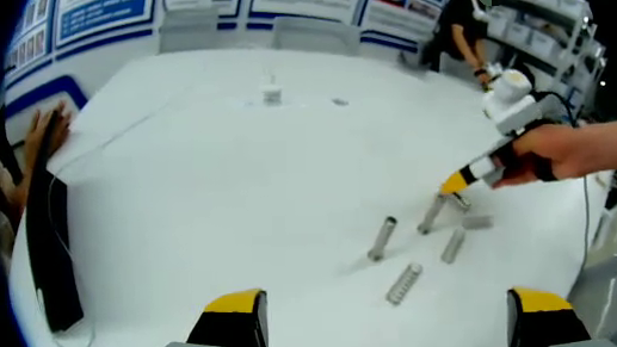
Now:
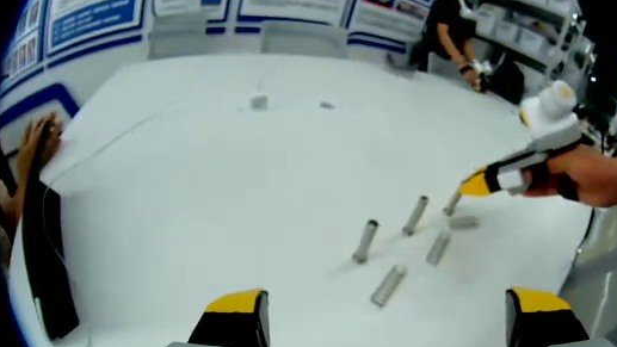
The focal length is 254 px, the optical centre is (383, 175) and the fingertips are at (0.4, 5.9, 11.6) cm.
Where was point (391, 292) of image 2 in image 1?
[406, 290]
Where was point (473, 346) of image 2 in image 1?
[481, 345]
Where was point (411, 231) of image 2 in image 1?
[426, 229]
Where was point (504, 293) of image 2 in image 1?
[505, 293]
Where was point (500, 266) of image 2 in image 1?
[513, 265]
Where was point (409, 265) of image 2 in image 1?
[424, 263]
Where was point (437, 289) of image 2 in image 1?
[451, 287]
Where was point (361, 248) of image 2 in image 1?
[377, 245]
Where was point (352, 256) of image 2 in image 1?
[368, 254]
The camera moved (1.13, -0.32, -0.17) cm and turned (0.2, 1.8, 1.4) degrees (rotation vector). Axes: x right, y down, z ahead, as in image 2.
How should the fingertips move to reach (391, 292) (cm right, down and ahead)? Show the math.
Match in image 1: (406, 290)
Lens distortion: too large to triangulate
Estimated depth ≈ 24.0 cm
Right of the camera ≈ 0.8 cm
Down from the camera ≈ 12.0 cm
From the fingertips = (right, down, depth) − fingertips = (0.8, 12.0, 24.0) − (0.4, 5.9, 11.6) = (0.4, 6.1, 12.4) cm
Between the fingers? no
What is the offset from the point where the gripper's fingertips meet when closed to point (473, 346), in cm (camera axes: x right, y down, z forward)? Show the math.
Match in image 1: (481, 345)
Lens distortion: too large to triangulate
Estimated depth ≈ 20.6 cm
Right of the camera ≈ 9.2 cm
Down from the camera ≈ 17.6 cm
From the fingertips = (right, down, depth) − fingertips = (9.2, 17.6, 20.6) − (0.4, 5.9, 11.6) = (8.8, 11.7, 9.0) cm
Between the fingers? no
